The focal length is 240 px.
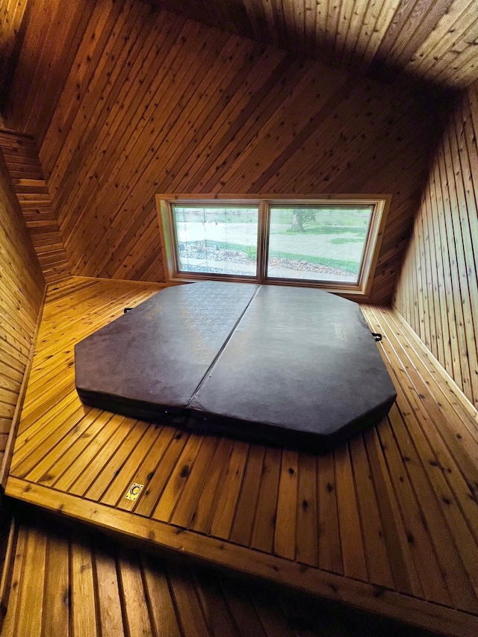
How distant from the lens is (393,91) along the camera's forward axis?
2.33m

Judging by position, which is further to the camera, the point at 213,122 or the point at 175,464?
the point at 213,122

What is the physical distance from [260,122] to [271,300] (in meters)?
2.02

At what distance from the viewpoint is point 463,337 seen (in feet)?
5.53

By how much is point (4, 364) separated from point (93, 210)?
2.87 metres

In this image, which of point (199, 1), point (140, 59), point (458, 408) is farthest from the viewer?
point (140, 59)

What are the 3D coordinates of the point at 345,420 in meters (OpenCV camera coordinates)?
(0.51, 0.49, 1.15)

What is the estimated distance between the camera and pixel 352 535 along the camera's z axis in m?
0.90

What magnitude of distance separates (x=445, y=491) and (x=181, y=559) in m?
1.13

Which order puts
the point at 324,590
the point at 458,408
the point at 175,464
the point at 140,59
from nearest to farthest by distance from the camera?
the point at 324,590 → the point at 175,464 → the point at 458,408 → the point at 140,59

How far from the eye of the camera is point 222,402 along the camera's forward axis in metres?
1.24

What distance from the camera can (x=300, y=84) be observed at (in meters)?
2.48

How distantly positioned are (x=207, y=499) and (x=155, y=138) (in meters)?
3.77

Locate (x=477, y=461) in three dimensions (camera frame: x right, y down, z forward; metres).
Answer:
(1.17, 0.70, 1.18)

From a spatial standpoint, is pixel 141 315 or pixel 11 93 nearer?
pixel 141 315

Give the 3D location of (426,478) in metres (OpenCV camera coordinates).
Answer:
(0.85, 0.72, 1.09)

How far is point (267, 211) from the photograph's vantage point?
313 cm

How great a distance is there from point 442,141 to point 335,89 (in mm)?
1142

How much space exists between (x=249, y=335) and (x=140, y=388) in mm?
843

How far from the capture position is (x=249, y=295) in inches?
103

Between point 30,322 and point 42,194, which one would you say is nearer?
point 30,322

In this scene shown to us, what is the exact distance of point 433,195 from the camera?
2275mm

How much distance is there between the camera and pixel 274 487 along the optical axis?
1049 mm
